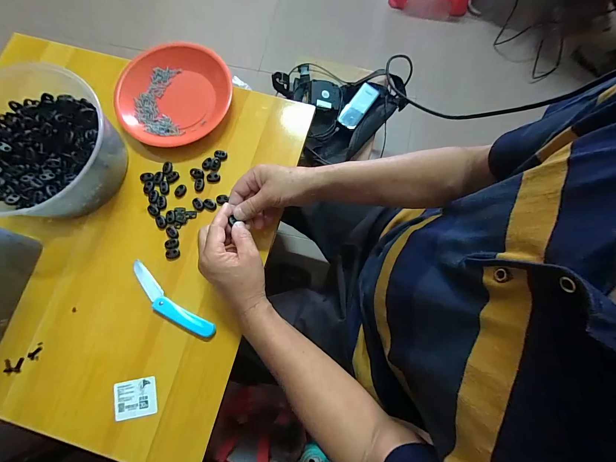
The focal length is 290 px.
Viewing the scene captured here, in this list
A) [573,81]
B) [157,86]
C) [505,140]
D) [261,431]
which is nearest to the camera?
[505,140]

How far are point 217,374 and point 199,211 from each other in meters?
0.247

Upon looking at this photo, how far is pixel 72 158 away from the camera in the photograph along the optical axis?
0.483m

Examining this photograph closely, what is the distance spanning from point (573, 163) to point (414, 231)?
202mm

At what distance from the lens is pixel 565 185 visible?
21.7cm

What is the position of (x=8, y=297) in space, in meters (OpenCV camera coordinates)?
(-0.436, 0.097, 0.429)

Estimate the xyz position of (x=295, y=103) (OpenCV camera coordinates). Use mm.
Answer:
(-21, -222, 514)

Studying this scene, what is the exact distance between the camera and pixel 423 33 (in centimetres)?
128.8

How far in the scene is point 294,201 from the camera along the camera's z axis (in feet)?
1.333

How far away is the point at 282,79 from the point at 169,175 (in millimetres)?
464

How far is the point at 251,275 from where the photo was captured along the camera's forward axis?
1.202ft

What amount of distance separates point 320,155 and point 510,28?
3.531ft

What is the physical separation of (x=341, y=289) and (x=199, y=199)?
0.922ft

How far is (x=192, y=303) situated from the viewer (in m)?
0.444

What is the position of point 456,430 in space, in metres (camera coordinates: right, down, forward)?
(0.111, 0.151, 0.221)

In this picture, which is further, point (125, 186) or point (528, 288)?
point (125, 186)

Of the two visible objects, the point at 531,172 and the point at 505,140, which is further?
the point at 505,140

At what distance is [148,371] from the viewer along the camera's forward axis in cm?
43.0

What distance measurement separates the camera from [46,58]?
0.546 metres

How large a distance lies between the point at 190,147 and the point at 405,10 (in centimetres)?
123.5

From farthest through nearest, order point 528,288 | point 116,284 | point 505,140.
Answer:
point 116,284, point 505,140, point 528,288

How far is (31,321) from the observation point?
450mm

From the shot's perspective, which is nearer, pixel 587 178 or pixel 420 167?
pixel 587 178
